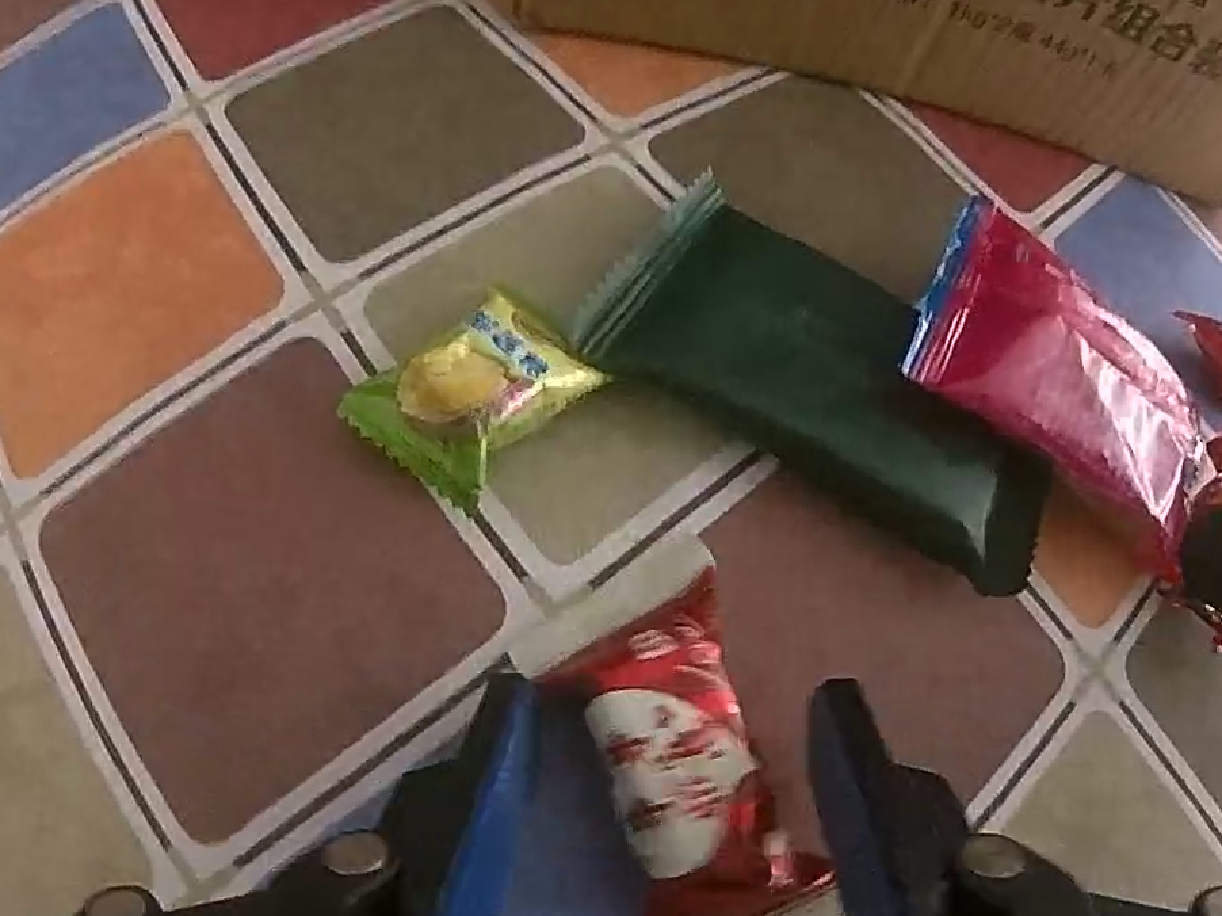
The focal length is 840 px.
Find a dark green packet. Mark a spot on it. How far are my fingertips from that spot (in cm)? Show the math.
Where the fingertips would meet: at (672, 707), depth ~ 13.1 cm
Dark green packet: at (725, 310), depth ~ 15.1 cm
Forward = object depth - fingertip depth = 15.1 - 13.1 = 2.0 cm
Right of the fingertips ~ 1.0 cm
Down from the fingertips ~ -6.8 cm
Total distance = sqrt(forward**2 + right**2 + down**2) = sqrt(2.0**2 + 1.0**2 + (-6.8)**2) = 7.2 cm
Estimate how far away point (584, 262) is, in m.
0.16
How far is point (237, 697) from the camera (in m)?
0.12
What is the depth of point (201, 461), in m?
0.13
